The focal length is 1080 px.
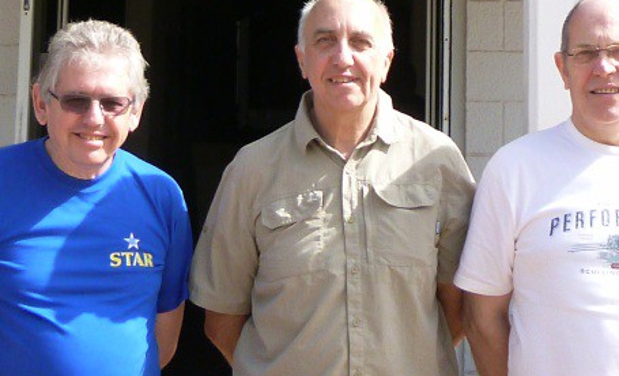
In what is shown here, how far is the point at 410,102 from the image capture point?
5484 millimetres

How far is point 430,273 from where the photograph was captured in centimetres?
220

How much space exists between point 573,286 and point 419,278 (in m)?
0.30

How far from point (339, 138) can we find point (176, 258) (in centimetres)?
42

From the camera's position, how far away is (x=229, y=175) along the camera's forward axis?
231 centimetres

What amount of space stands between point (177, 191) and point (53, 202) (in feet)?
1.05

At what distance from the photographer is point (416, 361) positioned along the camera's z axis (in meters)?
2.17

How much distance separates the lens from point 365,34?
7.20ft

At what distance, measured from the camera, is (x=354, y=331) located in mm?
2143

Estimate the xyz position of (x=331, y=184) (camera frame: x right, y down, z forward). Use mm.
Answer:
(42, -6, 2227)

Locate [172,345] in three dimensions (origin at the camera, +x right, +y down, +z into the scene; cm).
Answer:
(-30, 34, 232)

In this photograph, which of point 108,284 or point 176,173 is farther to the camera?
point 176,173

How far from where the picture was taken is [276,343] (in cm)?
219

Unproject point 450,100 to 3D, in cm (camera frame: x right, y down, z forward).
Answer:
(66, -41, 525)

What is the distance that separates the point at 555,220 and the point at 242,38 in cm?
389

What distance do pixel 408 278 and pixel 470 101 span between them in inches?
124

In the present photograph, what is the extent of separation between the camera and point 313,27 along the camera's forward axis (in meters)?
2.23

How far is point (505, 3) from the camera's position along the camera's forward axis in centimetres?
527

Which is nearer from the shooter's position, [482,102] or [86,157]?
[86,157]

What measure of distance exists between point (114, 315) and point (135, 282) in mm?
81
